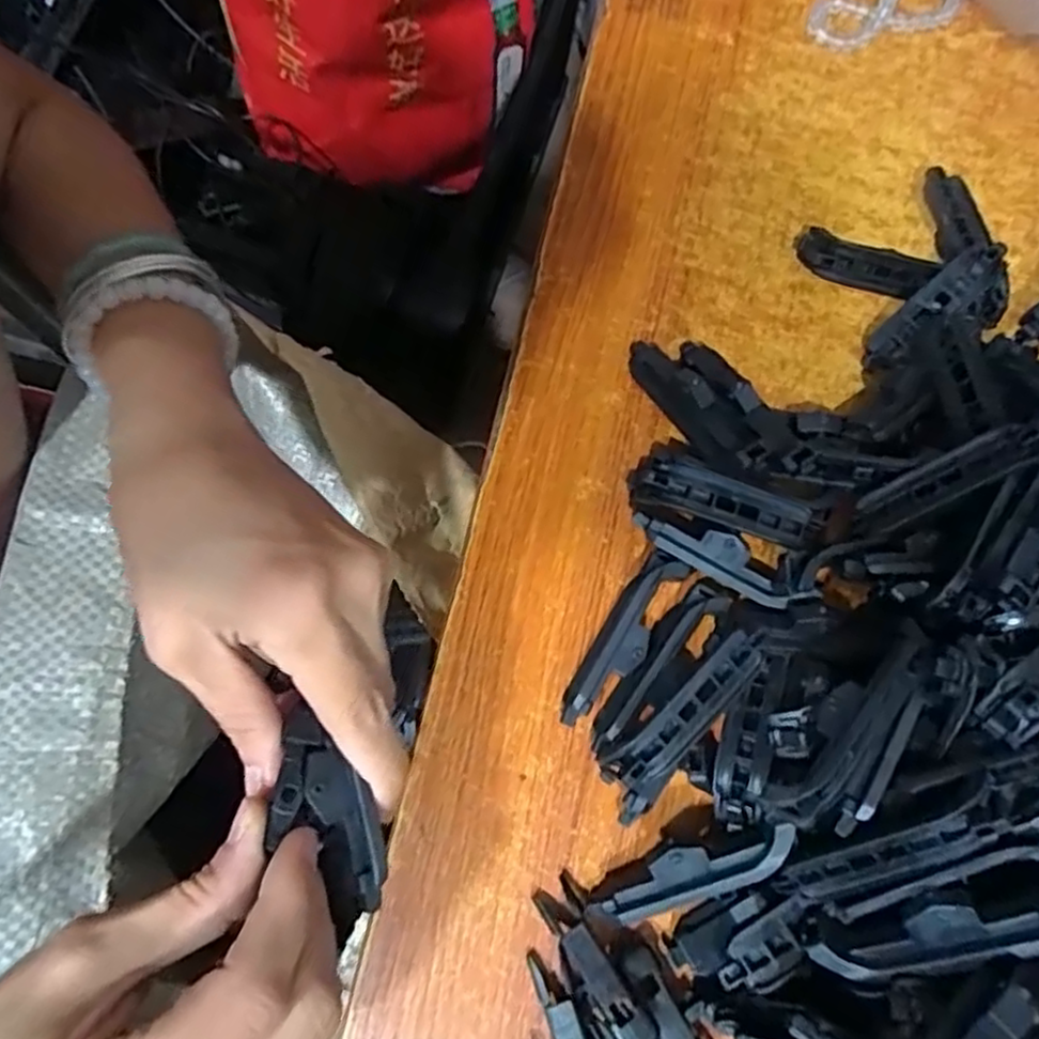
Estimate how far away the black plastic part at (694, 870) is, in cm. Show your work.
Endpoints: (589, 907), (797, 839)
Real span ≈ 7.2 cm
Span in pixels = √((797 − 589)² + (907 − 839)²) = 219 px
Focal length ≈ 740 px
Depth = focal length × real span / span in pixels = 740 × 7.2 / 219 = 24.3 cm
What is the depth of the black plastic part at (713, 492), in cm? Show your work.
Endpoints: (631, 471), (823, 526)
Real span ≈ 7.8 cm
Span in pixels = √((823 − 631)² + (526 − 471)²) = 200 px
Depth = focal length × real span / span in pixels = 740 × 7.8 / 200 = 28.9 cm
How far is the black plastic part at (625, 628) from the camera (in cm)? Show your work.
Endpoints: (667, 557), (571, 725)
Real span ≈ 7.2 cm
Span in pixels = √((667 − 571)² + (725 − 557)²) = 193 px
Depth = focal length × real span / span in pixels = 740 × 7.2 / 193 = 27.6 cm
